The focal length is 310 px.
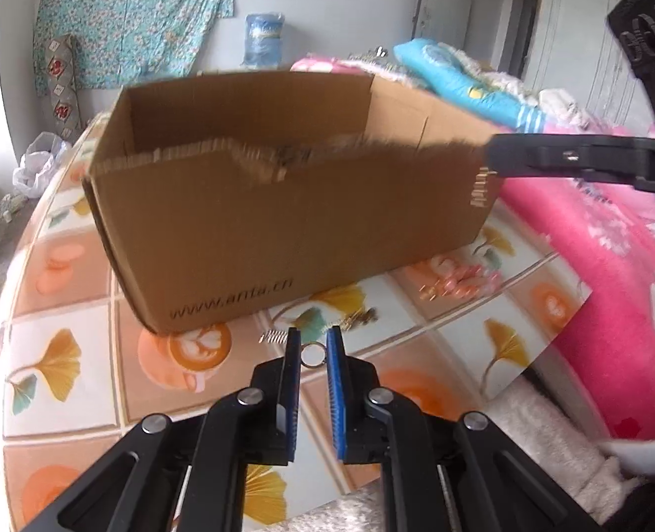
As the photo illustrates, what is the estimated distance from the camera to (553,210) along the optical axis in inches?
14.08

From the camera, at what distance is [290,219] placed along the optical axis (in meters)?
0.15

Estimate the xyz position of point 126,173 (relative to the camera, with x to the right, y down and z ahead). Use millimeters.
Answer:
(-74, -35, 93)

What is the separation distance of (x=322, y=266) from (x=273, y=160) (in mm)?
86

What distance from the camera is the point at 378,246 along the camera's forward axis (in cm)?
20.6

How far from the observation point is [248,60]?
164.2cm

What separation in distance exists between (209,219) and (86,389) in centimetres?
12.7

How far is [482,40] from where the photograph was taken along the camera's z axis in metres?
2.28

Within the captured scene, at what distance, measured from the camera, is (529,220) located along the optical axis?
0.39m

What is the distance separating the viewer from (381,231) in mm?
195

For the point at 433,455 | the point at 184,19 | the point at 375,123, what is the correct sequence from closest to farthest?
the point at 433,455 → the point at 375,123 → the point at 184,19

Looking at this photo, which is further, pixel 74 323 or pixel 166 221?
pixel 74 323

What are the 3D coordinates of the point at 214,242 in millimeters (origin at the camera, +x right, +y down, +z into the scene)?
(-53, -11, 137)

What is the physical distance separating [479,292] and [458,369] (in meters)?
0.08

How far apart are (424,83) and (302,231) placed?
32.57 inches

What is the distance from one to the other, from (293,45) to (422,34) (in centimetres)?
117.9

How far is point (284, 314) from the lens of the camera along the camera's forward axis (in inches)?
7.65

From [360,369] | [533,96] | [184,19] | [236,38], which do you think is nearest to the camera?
[360,369]

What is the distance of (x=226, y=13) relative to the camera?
141.2 cm

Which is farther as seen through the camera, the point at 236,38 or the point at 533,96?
the point at 236,38

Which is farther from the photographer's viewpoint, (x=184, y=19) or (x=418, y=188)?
(x=184, y=19)

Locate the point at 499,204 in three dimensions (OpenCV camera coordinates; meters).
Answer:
(0.235, -0.082, 0.364)

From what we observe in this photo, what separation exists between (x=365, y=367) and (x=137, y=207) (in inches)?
4.15
